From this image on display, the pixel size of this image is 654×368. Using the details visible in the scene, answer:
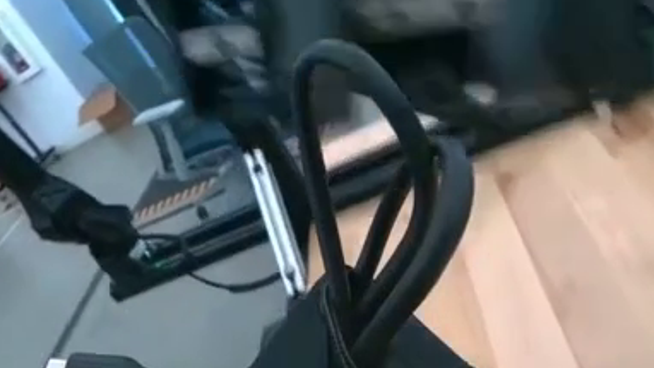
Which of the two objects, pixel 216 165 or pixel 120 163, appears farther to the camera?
pixel 120 163

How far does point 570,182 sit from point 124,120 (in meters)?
5.21

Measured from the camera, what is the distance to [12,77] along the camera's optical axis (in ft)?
16.41

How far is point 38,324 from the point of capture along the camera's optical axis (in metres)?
2.73

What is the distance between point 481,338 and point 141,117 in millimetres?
2222

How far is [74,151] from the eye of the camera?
206.12 inches

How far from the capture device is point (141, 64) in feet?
7.61

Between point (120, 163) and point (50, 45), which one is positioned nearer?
point (120, 163)

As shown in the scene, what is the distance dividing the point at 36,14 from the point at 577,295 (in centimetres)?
557.4

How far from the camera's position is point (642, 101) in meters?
0.53

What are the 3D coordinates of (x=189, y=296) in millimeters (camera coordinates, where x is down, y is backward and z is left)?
(475, -2269, 582)

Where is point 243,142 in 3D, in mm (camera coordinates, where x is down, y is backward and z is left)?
(-42, -576, 87)

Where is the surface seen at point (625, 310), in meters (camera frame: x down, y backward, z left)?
(0.081, -0.360, -0.188)

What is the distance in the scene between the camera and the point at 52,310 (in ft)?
9.16

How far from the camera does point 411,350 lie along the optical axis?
0.08 meters

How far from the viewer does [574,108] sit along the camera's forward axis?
1.823ft

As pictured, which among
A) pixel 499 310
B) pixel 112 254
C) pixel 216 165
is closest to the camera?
pixel 499 310

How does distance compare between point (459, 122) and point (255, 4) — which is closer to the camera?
point (255, 4)

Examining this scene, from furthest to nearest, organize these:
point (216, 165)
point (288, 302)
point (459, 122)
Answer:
point (216, 165) → point (459, 122) → point (288, 302)

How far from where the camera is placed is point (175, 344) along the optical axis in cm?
202.3

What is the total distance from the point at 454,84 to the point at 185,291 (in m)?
2.27

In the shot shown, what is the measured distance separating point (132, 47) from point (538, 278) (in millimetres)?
2219

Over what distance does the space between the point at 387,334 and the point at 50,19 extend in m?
5.70
